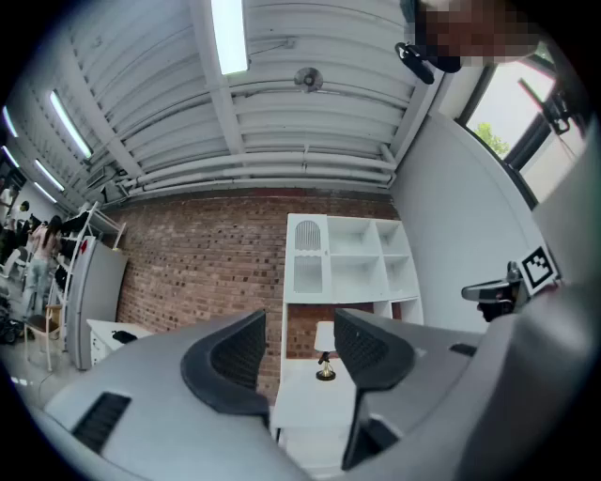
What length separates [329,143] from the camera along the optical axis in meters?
1.50

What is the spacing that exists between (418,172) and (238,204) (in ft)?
6.70

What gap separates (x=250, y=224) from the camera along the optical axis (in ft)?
4.69

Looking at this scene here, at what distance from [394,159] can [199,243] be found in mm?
2414

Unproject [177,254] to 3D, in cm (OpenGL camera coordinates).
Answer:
(-131.7, -15.7, -125.9)

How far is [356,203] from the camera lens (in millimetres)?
1592

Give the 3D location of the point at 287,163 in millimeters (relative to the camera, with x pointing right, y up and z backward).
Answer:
(-128, 834, -1446)

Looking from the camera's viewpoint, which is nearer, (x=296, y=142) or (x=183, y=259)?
(x=183, y=259)

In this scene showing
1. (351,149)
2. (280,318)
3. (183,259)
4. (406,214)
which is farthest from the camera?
(351,149)

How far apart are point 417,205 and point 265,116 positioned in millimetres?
1883

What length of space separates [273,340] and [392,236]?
1.40m

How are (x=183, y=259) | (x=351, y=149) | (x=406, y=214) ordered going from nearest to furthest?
(x=183, y=259) < (x=406, y=214) < (x=351, y=149)

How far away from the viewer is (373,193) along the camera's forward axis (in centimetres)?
169.1

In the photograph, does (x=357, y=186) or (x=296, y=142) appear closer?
(x=296, y=142)

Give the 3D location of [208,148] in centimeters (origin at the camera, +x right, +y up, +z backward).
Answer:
(-116.2, 116.9, -145.6)

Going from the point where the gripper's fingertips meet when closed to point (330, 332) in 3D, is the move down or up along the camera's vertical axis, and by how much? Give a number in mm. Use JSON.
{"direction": "down", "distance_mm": 533}

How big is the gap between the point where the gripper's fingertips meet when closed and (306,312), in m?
1.11

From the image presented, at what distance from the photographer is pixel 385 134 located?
4.300 feet

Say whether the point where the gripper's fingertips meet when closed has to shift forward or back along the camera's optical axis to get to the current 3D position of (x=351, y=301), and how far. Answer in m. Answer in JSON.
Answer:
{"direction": "forward", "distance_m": 0.735}

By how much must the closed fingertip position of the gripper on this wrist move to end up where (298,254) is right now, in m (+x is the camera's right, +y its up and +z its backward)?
(-0.017, -0.044, -0.843)

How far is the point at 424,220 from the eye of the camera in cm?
114.4

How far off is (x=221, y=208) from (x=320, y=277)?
137.6 centimetres

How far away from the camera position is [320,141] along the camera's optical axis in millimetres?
1490

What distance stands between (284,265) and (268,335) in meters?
0.61

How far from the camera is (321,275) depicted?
0.90 m

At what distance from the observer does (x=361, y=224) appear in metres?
1.19

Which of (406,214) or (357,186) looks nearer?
(406,214)
